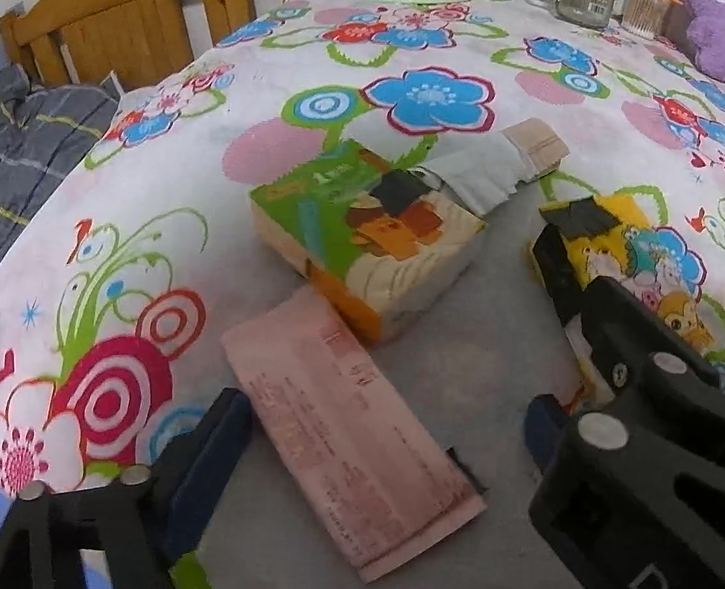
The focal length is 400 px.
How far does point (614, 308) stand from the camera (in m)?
0.08

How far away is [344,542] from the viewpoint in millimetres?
92

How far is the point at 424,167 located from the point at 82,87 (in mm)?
880

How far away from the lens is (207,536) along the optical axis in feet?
0.32

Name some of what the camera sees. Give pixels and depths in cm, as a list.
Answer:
- flat pink pack (349, 429): 10.8 cm
- green tissue pack (369, 247): 12.4 cm

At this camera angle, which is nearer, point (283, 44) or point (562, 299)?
point (562, 299)

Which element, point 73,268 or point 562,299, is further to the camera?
point 73,268

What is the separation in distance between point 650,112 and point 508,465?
292 millimetres

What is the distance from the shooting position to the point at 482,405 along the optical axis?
0.388 feet

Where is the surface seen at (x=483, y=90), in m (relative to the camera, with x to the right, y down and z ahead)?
(0.078, -0.135, 0.233)

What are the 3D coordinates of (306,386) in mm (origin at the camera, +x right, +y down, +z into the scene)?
(-17, 27, 116)

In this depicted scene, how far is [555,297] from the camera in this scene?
0.431 feet

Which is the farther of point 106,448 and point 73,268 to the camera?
point 73,268

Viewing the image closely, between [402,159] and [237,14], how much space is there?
0.61m

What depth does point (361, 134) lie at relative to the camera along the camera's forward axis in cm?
20.2

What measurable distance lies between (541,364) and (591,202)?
6.5 cm

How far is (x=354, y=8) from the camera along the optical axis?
36.0 cm

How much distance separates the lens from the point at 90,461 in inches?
4.26
